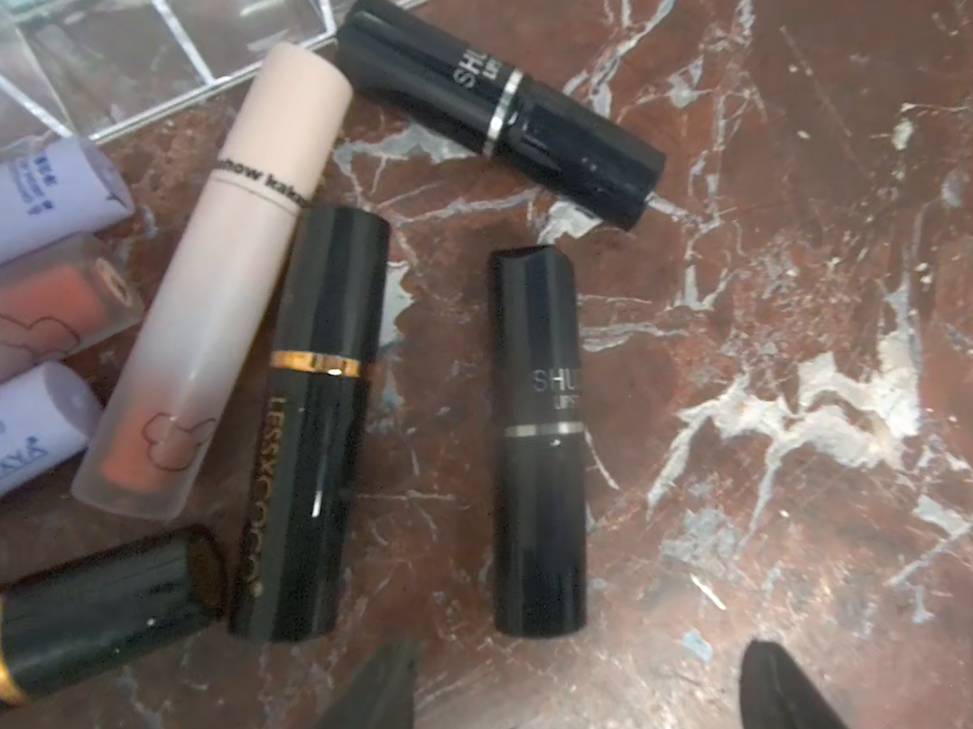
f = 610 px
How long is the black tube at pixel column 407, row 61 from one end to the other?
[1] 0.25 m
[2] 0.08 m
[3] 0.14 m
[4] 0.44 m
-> [2] 0.08 m
